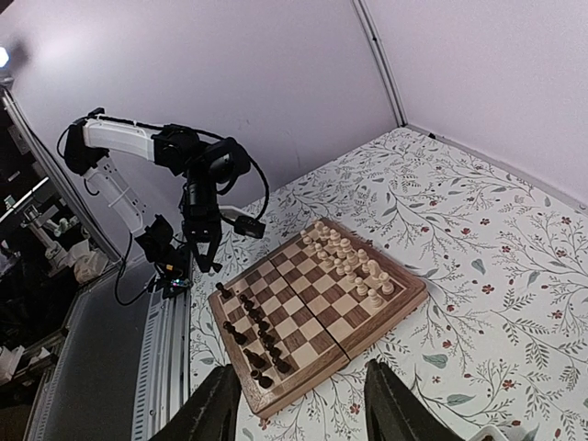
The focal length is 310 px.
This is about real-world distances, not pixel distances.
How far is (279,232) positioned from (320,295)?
0.865 feet

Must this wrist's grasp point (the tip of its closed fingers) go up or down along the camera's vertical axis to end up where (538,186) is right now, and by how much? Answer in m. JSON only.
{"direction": "up", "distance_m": 0.110}

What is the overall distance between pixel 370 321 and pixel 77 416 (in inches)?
24.98

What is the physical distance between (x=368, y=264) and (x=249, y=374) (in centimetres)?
22.9

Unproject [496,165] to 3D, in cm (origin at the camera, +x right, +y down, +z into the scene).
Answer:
(41.9, -11.0, 55.6)

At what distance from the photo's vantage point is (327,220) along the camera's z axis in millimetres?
622

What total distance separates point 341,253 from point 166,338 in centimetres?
38.7

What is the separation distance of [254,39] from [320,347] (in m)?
0.76

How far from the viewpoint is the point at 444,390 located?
0.964ft

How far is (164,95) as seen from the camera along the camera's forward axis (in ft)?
2.49

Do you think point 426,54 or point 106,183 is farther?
point 426,54

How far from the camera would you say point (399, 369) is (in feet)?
1.12

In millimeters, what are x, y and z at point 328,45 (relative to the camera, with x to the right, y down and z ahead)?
(94, -493, 800)

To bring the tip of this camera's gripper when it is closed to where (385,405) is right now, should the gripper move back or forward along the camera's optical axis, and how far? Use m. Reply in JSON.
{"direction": "back", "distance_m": 0.020}

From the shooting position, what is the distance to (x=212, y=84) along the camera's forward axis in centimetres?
77.9

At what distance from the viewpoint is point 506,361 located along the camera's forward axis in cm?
28.0

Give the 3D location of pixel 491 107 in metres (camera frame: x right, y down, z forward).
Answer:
(0.400, -0.225, 0.526)

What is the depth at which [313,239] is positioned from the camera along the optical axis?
590 mm

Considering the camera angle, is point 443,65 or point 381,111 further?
point 381,111

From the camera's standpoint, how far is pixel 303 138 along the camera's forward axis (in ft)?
2.99

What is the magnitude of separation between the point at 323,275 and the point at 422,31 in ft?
1.93

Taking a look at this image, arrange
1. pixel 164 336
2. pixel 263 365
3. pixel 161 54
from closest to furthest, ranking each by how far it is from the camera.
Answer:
pixel 263 365 → pixel 164 336 → pixel 161 54

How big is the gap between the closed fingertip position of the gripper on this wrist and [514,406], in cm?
31.0

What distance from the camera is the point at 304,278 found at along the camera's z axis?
514 millimetres

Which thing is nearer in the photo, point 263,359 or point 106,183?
point 263,359

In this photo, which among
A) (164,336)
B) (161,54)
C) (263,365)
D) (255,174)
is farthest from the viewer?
(255,174)

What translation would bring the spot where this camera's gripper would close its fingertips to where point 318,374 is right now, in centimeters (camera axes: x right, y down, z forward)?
(2.8, 14.5, 27.1)
